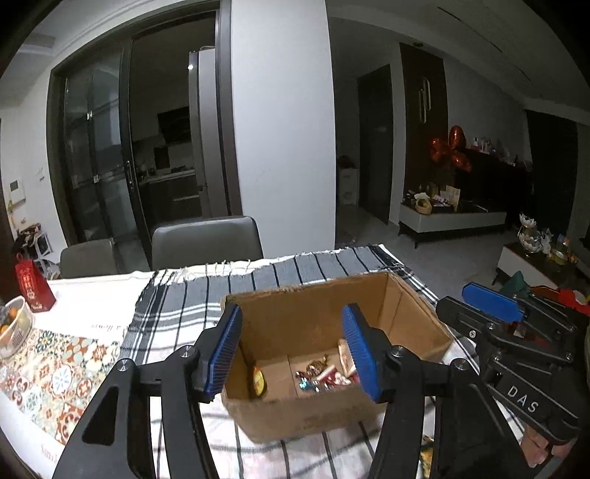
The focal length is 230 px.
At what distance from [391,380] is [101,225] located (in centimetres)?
196.4

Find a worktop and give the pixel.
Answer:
[91, 291]

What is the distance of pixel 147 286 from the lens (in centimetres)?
54.0

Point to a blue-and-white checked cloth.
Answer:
[176, 313]

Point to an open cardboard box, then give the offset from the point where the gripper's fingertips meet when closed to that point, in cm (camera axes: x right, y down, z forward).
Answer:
(402, 316), offset (15.2, 5.6, 14.6)

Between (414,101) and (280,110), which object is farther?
(414,101)

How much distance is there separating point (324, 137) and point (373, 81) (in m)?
2.093

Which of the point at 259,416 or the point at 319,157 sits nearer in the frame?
the point at 259,416

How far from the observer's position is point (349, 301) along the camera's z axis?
30.5cm

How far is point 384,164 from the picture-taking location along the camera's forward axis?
2.591m

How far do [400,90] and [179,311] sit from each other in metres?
2.731

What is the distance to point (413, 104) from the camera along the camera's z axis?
178.9 centimetres

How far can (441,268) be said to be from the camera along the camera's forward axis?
5.813 ft

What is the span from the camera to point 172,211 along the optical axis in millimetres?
3038

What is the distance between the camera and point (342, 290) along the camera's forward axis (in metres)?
0.293

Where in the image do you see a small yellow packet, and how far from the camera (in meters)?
(258,382), 0.295 meters

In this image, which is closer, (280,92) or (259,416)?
(259,416)

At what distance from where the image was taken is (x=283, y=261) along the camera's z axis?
637mm

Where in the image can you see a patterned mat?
(55, 376)

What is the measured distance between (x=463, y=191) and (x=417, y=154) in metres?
0.847

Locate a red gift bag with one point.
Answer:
(33, 287)

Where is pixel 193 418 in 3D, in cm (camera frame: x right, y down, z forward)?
(-2.8, 4.9, 4.7)

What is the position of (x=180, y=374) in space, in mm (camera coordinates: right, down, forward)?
(-38, 43, 63)
